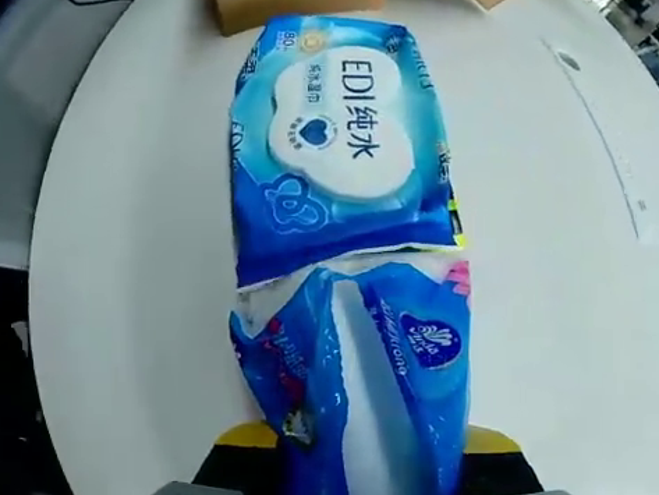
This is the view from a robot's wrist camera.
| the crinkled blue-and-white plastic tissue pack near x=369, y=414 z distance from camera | 7.7 cm. |
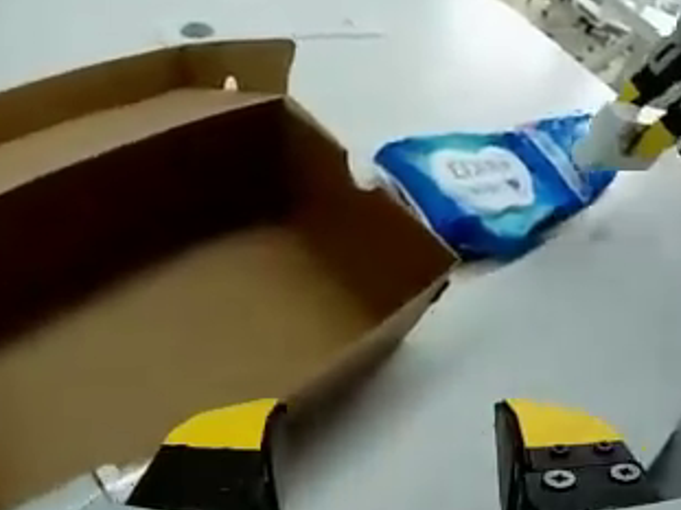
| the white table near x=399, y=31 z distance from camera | 59.4 cm. |
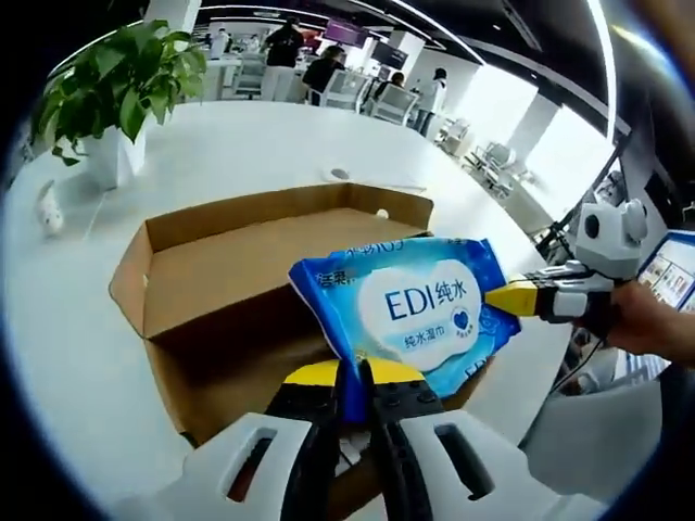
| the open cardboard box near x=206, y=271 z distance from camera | 16.8 cm. |
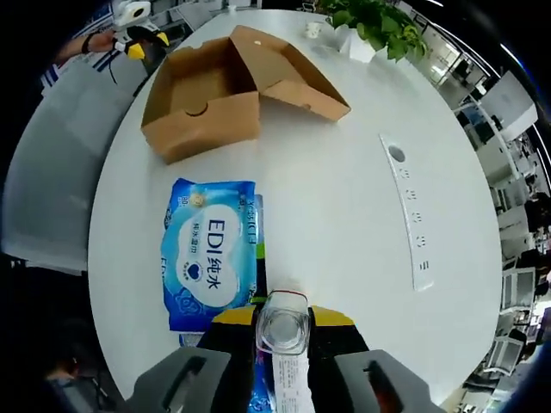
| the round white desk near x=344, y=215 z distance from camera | 24.1 cm. |
